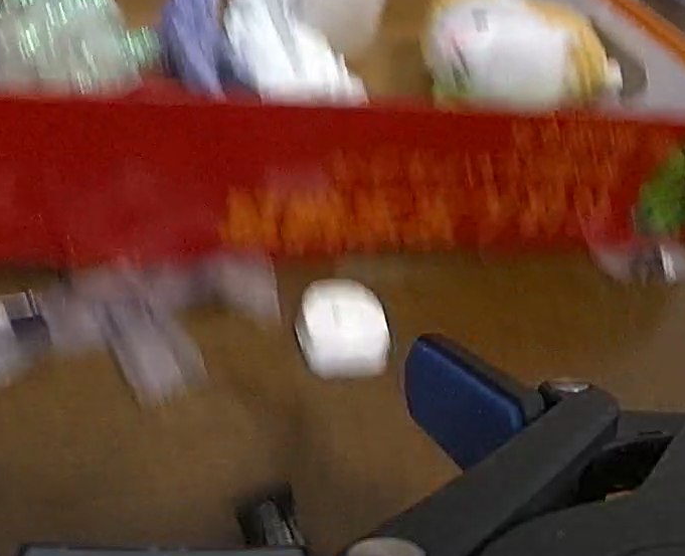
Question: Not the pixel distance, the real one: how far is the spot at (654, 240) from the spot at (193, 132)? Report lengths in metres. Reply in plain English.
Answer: The distance from the spot at (654, 240) to the spot at (193, 132) is 0.214 m.

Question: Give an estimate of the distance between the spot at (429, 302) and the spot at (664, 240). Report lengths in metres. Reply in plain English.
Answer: Straight-line distance, the spot at (429, 302) to the spot at (664, 240): 0.129 m.

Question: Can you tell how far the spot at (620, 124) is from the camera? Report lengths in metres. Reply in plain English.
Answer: The spot at (620, 124) appears at a camera distance of 0.257 m.

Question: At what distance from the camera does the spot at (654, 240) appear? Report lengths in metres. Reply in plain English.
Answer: The spot at (654, 240) lies at roughly 0.316 m from the camera.

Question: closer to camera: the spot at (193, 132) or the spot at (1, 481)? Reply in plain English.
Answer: Between the spot at (193, 132) and the spot at (1, 481), the one closer to the camera is the spot at (1, 481).

